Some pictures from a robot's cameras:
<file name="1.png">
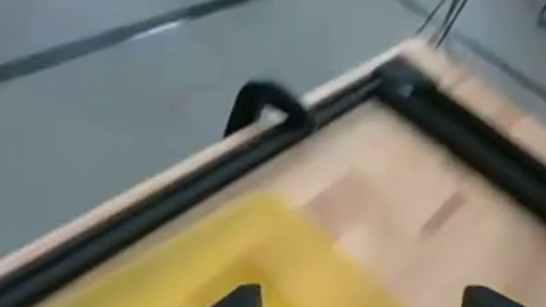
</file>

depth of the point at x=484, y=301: Its depth is about 9.2cm.
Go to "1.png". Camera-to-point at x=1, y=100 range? It's 167.8cm away.
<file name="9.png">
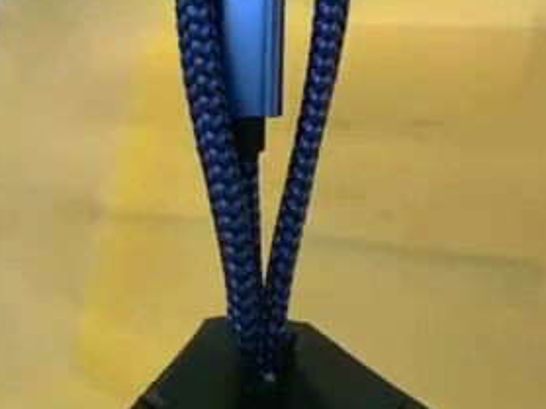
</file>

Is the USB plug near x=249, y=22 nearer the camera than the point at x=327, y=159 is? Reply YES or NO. YES.
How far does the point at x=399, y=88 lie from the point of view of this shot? I'd say 21.4cm.
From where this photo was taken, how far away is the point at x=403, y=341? Close to 20.1cm.
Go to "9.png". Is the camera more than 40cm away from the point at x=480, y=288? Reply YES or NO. NO.
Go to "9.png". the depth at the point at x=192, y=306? Approximately 25.5cm.
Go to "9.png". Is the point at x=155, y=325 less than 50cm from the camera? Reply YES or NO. YES.
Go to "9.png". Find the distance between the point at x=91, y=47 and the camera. Its depth is about 28.4cm.
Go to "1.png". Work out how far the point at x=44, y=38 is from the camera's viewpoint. Maybe 192.8cm.
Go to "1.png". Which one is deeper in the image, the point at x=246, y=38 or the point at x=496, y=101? The point at x=246, y=38 is the farther one.
